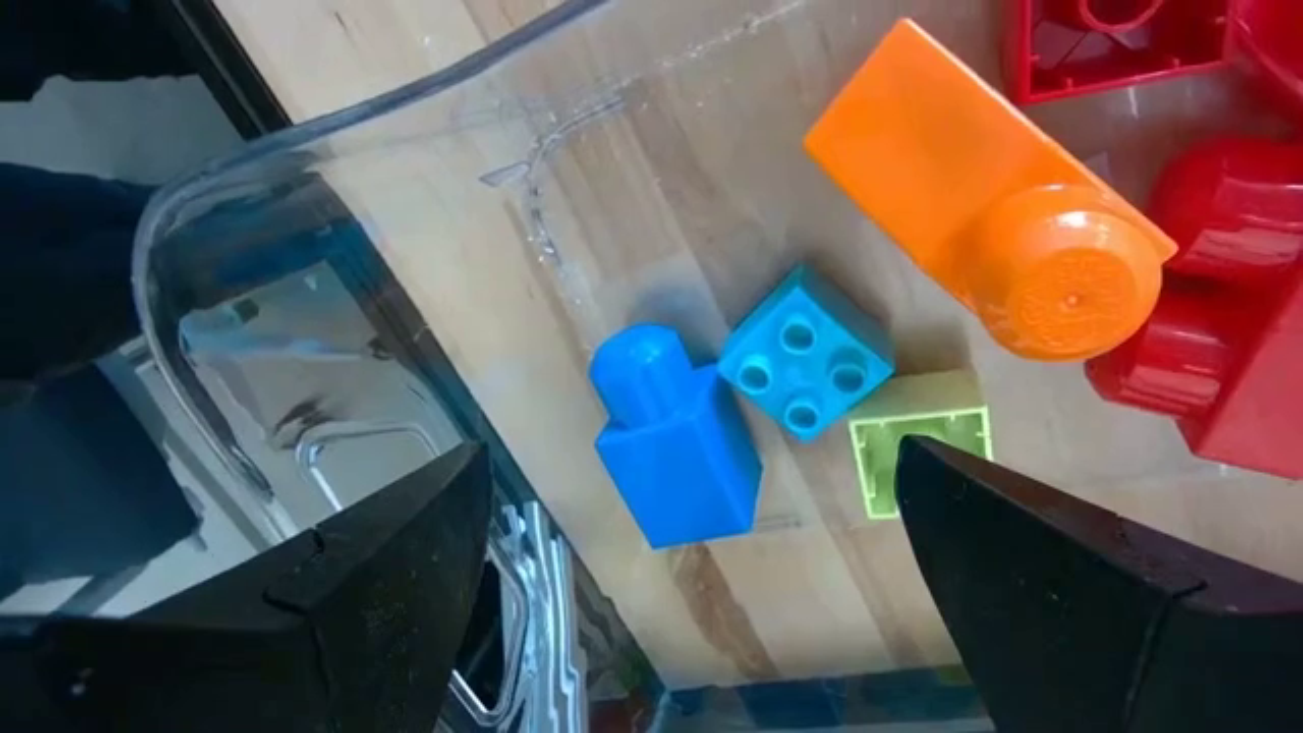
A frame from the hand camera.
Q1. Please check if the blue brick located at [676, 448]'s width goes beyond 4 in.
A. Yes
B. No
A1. B. No

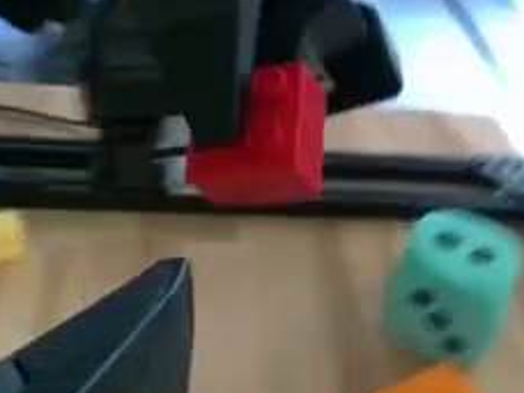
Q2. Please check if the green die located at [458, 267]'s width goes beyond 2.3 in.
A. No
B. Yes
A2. B. Yes

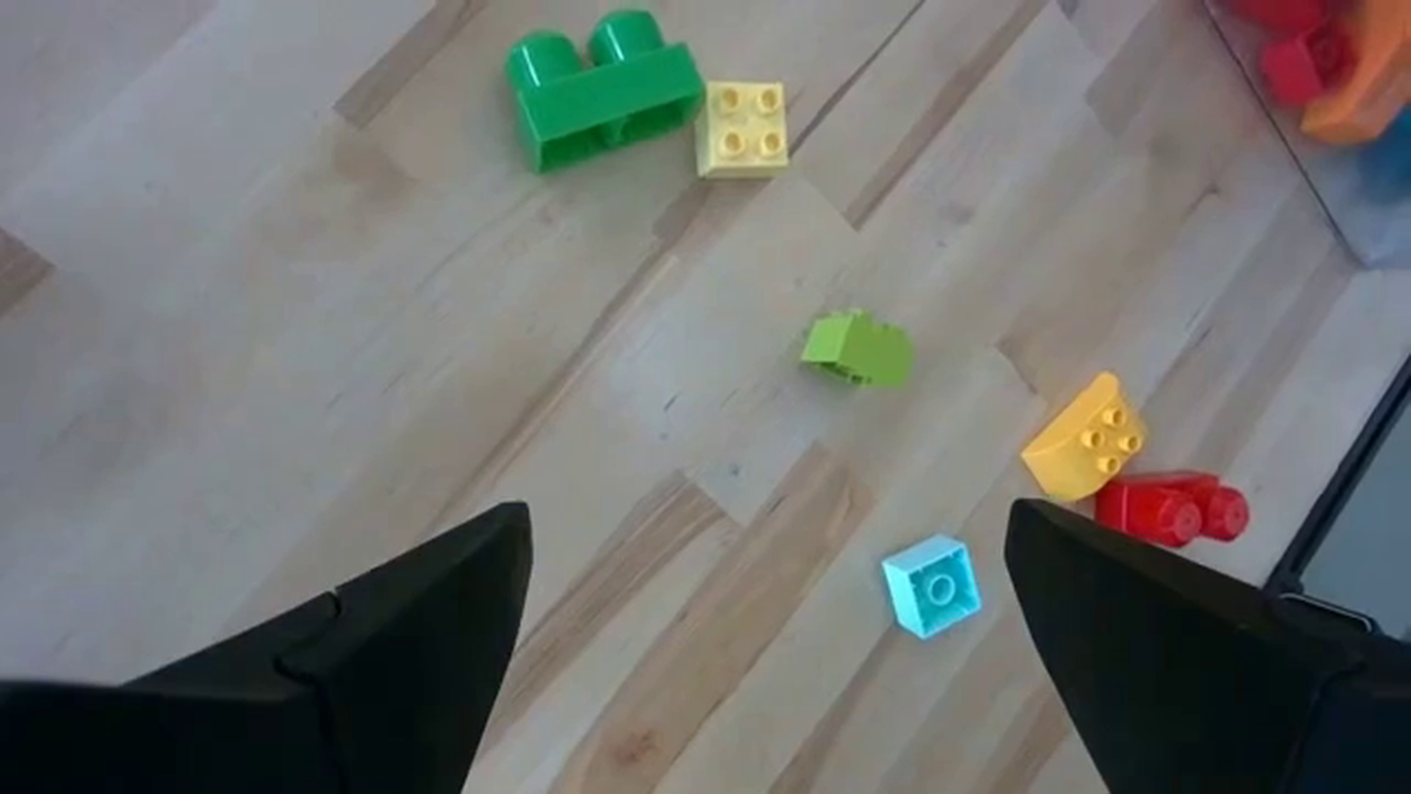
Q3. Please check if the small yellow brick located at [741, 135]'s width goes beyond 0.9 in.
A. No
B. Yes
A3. B. Yes

